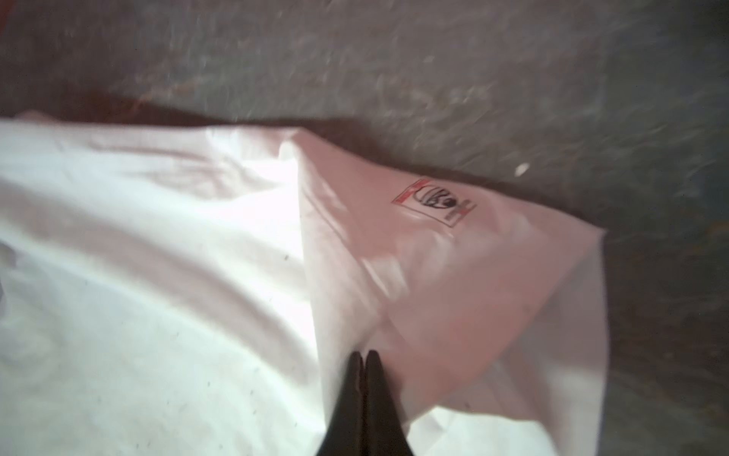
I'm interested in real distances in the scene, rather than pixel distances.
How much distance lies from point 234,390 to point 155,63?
302mm

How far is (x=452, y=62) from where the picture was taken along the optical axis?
18.2 centimetres

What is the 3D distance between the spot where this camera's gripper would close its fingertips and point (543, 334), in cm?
10.9

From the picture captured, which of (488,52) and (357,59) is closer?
(488,52)

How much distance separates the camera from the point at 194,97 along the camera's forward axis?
24.0 centimetres

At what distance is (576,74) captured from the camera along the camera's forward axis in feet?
0.52

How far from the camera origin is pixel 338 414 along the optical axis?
0.07m

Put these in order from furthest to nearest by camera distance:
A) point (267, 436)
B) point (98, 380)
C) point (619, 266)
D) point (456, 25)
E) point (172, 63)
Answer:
point (172, 63) > point (98, 380) > point (456, 25) > point (267, 436) > point (619, 266)

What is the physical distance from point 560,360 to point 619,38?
0.602 feet

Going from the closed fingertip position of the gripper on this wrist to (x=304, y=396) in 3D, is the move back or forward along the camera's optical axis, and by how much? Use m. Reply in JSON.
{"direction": "forward", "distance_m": 0.063}

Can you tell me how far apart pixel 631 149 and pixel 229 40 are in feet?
1.04

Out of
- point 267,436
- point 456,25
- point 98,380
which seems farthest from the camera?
point 98,380

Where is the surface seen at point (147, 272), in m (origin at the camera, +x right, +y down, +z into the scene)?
(-0.160, 0.035, 0.192)

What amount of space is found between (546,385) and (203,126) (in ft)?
0.99

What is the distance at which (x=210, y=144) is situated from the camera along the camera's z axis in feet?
0.66

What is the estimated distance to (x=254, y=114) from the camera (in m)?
0.22

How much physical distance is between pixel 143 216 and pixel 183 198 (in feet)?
0.14

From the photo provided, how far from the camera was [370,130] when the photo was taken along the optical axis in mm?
189

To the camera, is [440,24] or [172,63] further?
[172,63]

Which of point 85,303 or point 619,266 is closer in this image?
point 619,266

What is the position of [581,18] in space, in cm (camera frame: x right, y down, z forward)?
(14.3, -12.3, 16.4)

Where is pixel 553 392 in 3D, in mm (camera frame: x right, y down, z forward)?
(100, 82, 132)

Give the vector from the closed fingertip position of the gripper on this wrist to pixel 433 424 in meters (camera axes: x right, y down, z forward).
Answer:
(0.041, 0.053, 0.045)

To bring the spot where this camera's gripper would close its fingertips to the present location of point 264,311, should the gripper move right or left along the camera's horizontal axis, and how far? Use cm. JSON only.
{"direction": "left", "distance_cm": 6.3}

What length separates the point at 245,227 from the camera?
183 millimetres

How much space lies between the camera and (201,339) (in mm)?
185

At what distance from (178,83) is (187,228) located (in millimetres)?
150
